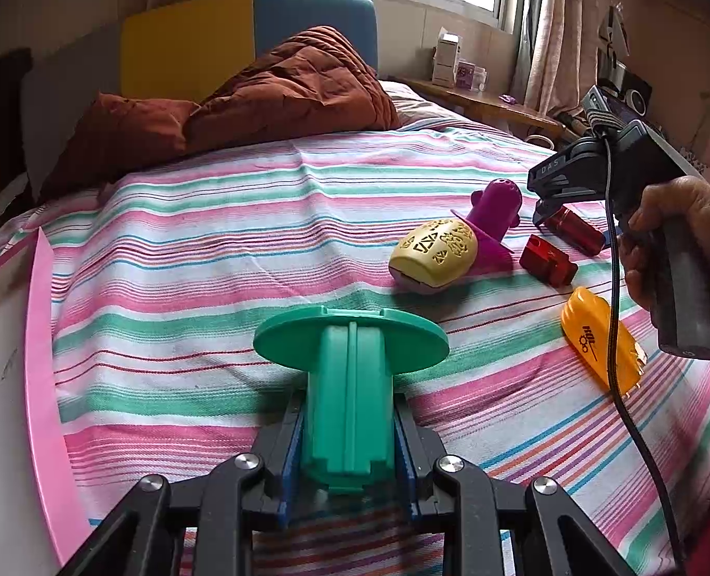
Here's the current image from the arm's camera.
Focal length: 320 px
| nearer of the purple toy seen at (497, 216) and the red cylinder seen at (575, 229) | the purple toy |
| 3D dist the surface at (213, 398) to the surface at (251, 391) | 1.7 centimeters |
| the rust-brown quilt seen at (256, 102)-to-surface at (536, 147) depth gap | 21.3 centimeters |
| viewer distance to the red block seen at (546, 267) | 20.2 centimeters |
| camera range to the surface at (225, 181) | 27.1 centimeters |
| more remote of the orange-yellow case seen at (601, 346) and the striped bedspread seen at (194, 247) | the striped bedspread |
| further back: the yellow perforated shell seen at (435, 258) or the surface at (290, 257) | the surface at (290, 257) |
